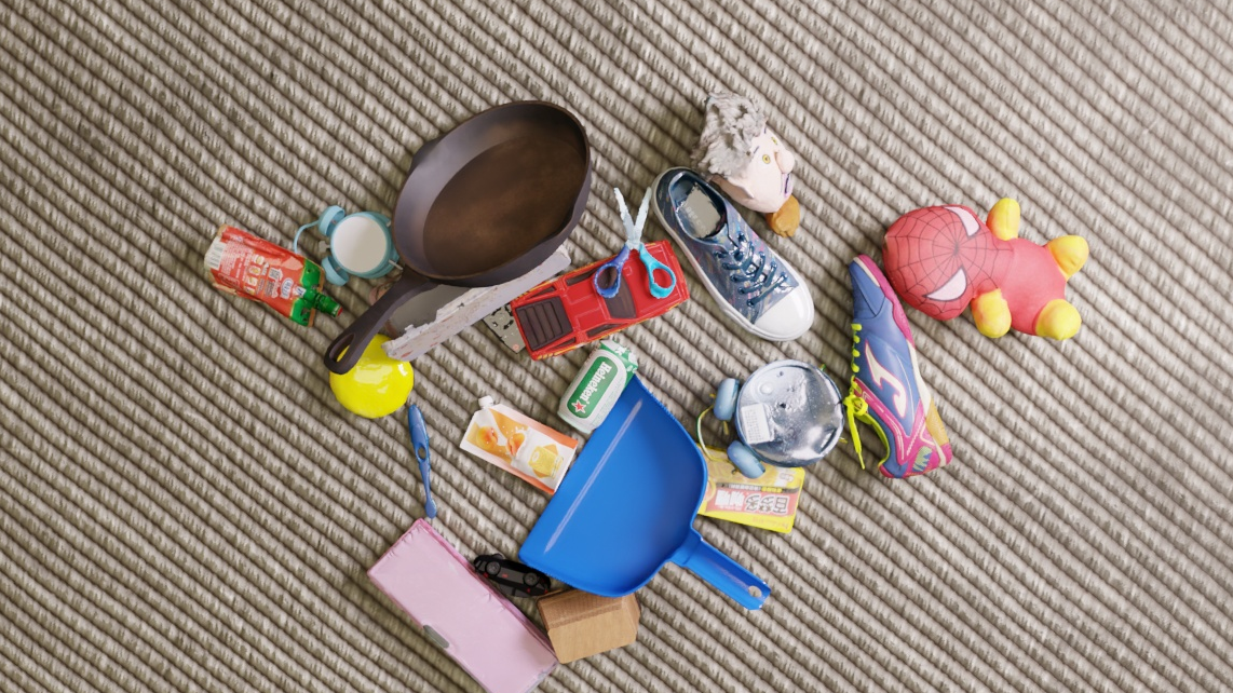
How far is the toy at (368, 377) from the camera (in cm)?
110.4
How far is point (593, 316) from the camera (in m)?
1.056
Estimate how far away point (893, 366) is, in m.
1.011
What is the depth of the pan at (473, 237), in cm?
101.2
